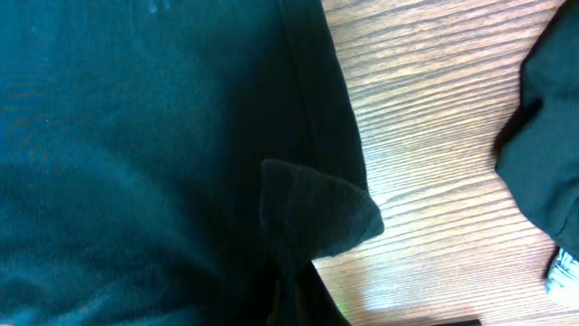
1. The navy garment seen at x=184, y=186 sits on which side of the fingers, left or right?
left
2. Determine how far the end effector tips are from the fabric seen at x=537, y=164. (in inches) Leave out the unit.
8.1
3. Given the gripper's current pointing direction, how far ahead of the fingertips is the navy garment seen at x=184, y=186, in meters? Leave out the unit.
0.109
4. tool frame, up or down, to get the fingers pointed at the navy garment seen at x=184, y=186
down
